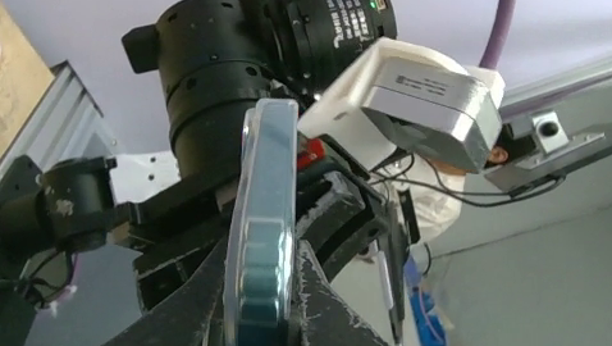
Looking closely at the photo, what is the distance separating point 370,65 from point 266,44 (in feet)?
0.279

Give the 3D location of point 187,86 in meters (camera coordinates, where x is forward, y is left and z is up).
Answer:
(0.253, 0.055, 0.040)

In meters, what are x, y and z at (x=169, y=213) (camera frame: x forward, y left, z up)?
(0.222, 0.055, -0.016)

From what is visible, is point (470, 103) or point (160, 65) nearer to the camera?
point (470, 103)

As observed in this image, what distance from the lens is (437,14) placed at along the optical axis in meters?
0.754

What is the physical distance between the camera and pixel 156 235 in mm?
229

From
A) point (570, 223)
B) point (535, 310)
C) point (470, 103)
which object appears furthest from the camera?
point (570, 223)

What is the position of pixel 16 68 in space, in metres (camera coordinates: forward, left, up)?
(0.683, 0.369, 0.133)

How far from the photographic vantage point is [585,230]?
3.232 meters

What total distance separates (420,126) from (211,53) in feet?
0.374

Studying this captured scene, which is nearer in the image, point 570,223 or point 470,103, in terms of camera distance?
point 470,103

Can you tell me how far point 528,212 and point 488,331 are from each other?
0.708 meters

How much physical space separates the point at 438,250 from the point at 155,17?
9.433ft

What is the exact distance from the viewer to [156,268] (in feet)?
0.729

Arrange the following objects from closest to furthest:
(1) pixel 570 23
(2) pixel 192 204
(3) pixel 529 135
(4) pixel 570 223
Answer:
1. (2) pixel 192 204
2. (1) pixel 570 23
3. (3) pixel 529 135
4. (4) pixel 570 223

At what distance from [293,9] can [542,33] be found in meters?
0.623

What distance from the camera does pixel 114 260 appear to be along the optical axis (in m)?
0.756

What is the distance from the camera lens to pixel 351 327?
3.36 inches

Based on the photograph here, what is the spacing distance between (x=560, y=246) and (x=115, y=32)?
305.3cm

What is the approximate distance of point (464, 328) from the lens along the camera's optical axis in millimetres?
3051

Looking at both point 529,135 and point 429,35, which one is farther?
point 529,135

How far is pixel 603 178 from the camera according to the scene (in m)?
3.025

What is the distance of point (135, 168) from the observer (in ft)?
1.773
